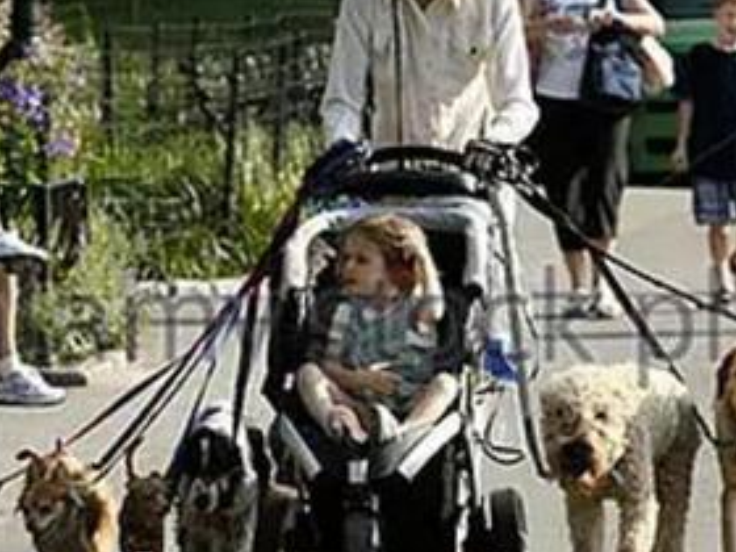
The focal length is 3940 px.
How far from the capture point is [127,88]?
21623mm

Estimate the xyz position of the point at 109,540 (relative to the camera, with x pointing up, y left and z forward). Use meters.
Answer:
(-0.80, 0.79, 11.98)

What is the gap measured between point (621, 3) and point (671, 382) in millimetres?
6907

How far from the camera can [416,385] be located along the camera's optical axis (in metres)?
11.7

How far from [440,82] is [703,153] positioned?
6625mm

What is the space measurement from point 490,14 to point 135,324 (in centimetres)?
474

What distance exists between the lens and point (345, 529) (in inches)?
445

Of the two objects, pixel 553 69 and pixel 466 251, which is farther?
pixel 553 69

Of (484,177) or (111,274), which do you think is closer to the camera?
(484,177)

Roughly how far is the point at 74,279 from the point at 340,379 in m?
5.40

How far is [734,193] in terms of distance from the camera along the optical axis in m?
19.3

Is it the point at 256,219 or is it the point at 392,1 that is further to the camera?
the point at 256,219

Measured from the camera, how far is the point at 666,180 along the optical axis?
25.4 meters

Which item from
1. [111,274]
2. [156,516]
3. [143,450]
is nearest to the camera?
[156,516]

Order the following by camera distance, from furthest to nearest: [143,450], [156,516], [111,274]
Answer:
[111,274] > [143,450] > [156,516]

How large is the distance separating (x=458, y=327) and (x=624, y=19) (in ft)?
21.3

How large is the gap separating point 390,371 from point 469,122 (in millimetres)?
1440

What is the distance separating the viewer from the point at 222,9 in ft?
131

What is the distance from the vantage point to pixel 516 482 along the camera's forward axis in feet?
46.1

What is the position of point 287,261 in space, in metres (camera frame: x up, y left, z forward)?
(0.04, 0.24, 11.76)

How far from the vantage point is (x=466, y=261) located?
39.2 feet

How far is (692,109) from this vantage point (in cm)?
1938

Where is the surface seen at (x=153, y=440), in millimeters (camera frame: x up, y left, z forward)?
(-614, 800, 14746)
